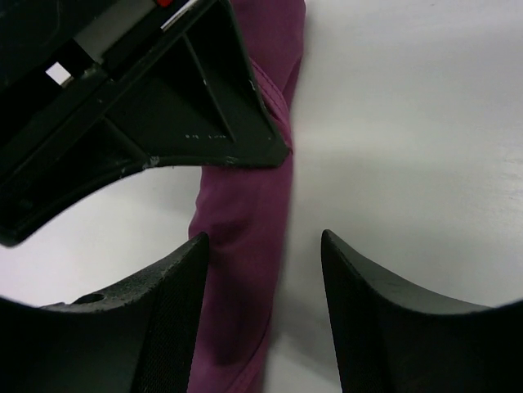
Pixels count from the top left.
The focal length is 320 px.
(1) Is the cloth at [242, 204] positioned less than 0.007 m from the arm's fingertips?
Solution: No.
